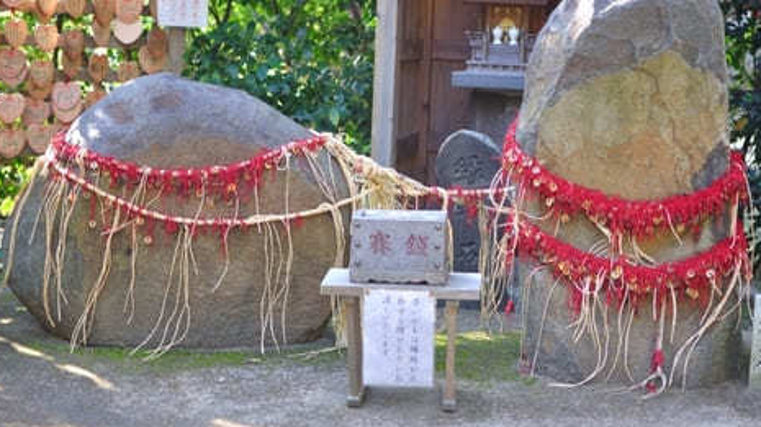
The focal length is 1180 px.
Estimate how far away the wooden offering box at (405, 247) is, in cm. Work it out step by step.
Opposite edges: (349, 247), (451, 247)
True size ≈ 38.2 cm
Apparent size = 451 − 349 = 102 px
Distance = focal length × true size / apparent size = 1180 × 38.2 / 102 = 441.9 cm
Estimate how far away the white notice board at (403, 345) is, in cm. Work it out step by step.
Opposite edges: (398, 290), (398, 388)
True size ≈ 37.0 cm
Apparent size = 388 − 290 = 98 px
Distance = focal length × true size / apparent size = 1180 × 37.0 / 98 = 445.5 cm
